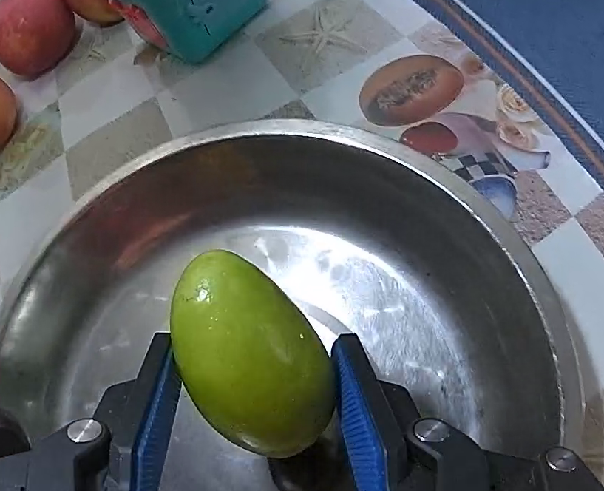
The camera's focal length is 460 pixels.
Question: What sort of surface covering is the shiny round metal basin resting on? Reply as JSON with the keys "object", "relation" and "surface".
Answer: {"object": "metal basin", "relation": "on", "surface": "patterned tablecloth"}

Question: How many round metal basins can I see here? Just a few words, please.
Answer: One metal basin

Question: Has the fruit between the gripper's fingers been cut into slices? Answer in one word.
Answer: No

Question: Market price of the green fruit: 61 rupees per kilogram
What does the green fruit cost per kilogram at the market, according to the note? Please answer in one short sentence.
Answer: The green fruit costs 61 rupees per kilogram.

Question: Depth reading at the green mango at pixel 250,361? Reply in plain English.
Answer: Depth: 9.9 cm.

